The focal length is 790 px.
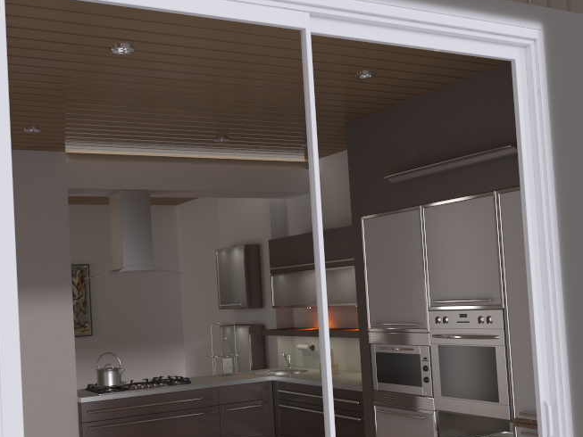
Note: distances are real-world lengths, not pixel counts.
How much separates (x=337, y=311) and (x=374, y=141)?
1.88 metres

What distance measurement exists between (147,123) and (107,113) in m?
0.38

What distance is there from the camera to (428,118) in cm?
475

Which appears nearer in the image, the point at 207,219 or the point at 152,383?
the point at 152,383

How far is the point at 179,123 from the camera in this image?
16.8 ft

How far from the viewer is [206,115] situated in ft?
16.3

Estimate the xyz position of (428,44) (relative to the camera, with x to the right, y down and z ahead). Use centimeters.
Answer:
(53, -67, 314)

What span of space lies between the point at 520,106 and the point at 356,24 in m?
0.86

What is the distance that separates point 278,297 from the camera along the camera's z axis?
6789 millimetres

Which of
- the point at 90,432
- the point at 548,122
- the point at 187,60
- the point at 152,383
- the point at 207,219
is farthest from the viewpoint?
the point at 207,219

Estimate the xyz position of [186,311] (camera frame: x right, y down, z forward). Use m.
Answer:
(-1.23, 1.09, 9.17)

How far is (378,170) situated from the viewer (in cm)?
515

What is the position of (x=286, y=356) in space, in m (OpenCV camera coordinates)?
(-0.05, 1.20, 6.81)

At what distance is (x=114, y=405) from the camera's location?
5.67 m

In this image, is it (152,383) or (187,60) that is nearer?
(187,60)

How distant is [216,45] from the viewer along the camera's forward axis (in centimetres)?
363

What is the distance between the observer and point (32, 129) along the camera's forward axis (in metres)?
5.02

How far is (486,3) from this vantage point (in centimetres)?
325

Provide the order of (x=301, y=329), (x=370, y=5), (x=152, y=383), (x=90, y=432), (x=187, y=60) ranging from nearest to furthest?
(x=370, y=5) < (x=187, y=60) < (x=90, y=432) < (x=152, y=383) < (x=301, y=329)

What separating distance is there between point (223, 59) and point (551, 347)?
6.49 ft

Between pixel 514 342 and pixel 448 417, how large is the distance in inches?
31.6

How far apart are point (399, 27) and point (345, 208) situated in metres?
3.49

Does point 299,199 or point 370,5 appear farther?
point 299,199
